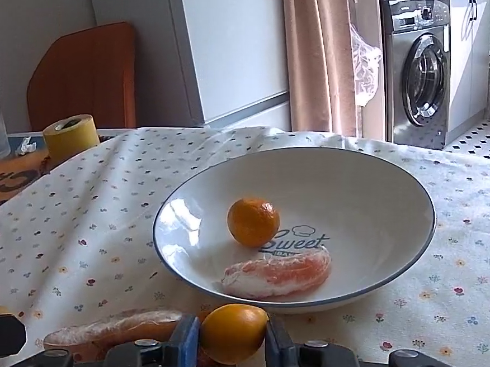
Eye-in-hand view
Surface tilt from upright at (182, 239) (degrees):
45°
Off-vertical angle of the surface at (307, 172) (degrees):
54°
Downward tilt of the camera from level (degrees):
28°
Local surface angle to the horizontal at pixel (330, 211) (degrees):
13°
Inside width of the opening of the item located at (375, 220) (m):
0.194 m
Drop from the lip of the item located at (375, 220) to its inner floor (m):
0.033 m
